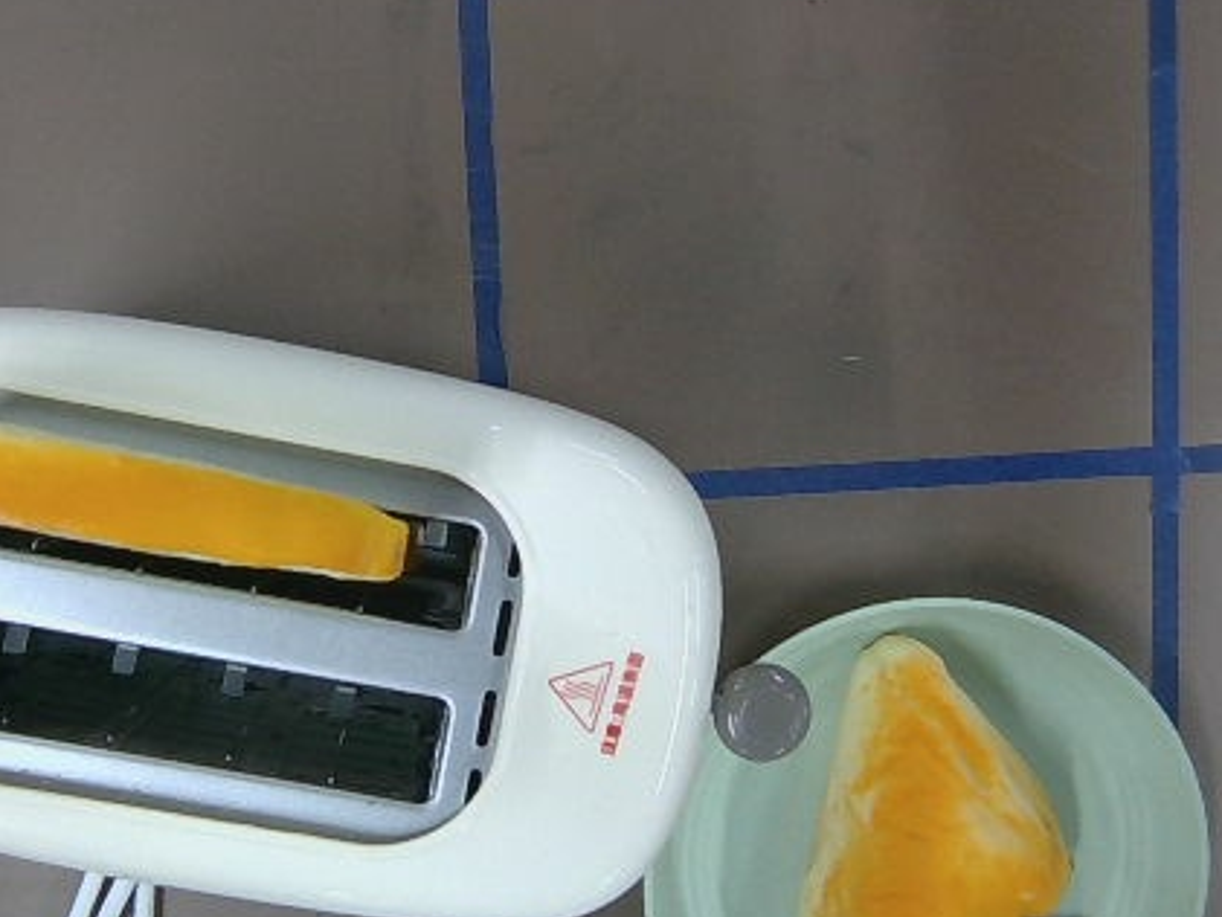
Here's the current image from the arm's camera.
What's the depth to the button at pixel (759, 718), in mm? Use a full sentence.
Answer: The z-distance from the camera to the button at pixel (759, 718) is 335 millimetres.
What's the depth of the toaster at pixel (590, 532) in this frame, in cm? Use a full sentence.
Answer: The toaster at pixel (590, 532) lies at roughly 31.3 centimetres from the camera.
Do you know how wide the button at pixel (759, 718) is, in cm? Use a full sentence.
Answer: The true width of the button at pixel (759, 718) is 2.4 centimetres.
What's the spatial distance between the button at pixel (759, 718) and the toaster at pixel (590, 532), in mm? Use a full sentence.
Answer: The Euclidean distance from the button at pixel (759, 718) to the toaster at pixel (590, 532) measures 67 millimetres.
